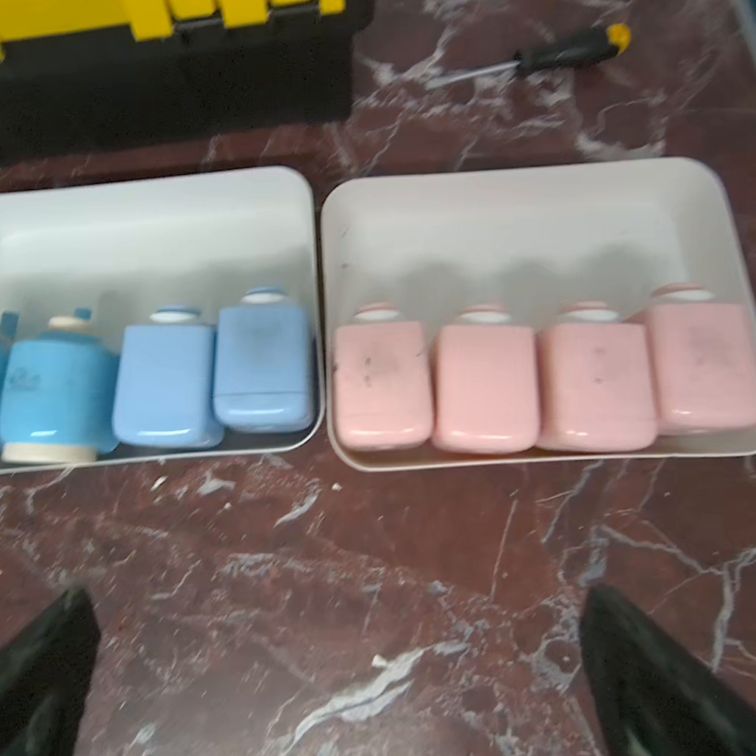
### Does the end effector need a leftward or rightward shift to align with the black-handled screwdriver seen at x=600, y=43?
right

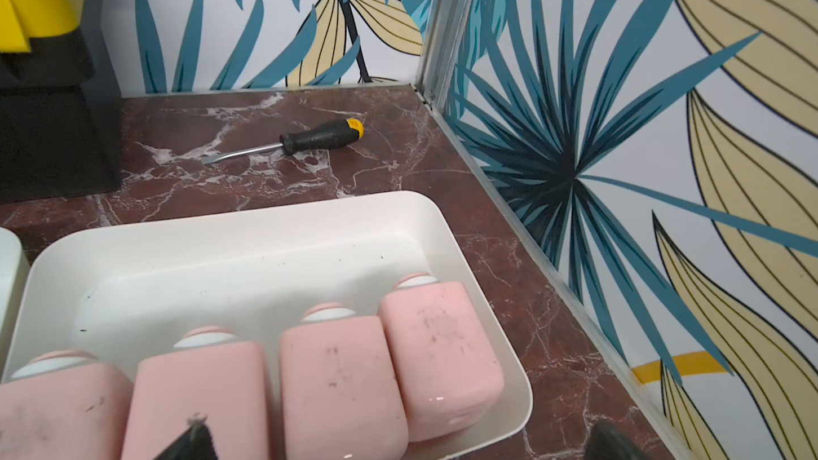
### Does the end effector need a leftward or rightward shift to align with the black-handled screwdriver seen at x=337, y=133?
left

